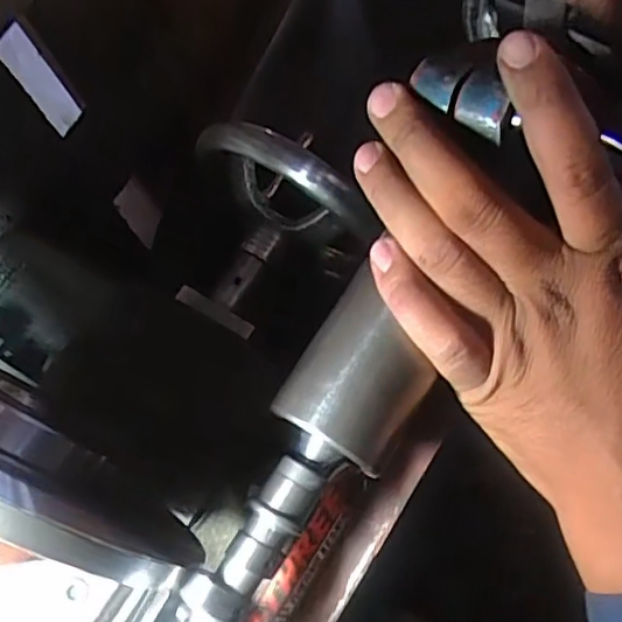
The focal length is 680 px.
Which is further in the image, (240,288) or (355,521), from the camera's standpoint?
(240,288)

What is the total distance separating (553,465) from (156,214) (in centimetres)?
66.2

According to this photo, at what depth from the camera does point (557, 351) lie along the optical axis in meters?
0.225

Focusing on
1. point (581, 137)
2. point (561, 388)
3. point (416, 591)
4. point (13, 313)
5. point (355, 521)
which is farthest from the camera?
point (13, 313)

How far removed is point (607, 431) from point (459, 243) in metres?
0.080

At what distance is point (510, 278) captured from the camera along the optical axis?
22.5 cm

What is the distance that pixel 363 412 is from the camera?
23.3cm

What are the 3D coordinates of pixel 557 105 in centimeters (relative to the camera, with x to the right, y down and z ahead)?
(7.5, -6.1, 20.4)

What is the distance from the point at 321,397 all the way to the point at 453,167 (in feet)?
0.286

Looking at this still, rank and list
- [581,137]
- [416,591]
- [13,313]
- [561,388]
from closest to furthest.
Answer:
[581,137] → [561,388] → [416,591] → [13,313]

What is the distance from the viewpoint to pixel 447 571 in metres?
0.362

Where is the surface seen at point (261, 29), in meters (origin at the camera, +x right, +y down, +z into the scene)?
(-0.083, -0.524, 1.343)

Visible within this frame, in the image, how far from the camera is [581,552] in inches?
9.30

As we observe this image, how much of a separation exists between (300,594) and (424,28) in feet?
3.619

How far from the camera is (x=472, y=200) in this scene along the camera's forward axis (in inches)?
8.42

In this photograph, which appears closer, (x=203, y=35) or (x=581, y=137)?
(x=581, y=137)

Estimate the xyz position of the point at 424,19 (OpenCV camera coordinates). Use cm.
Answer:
(19.6, -48.1, 116.4)

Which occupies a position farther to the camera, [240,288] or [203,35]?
[203,35]

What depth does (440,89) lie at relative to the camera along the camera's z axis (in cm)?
22.7

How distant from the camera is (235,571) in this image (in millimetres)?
234

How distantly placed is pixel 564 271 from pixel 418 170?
59 mm

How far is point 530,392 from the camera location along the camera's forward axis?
0.762 feet

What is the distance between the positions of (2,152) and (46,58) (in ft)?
0.351
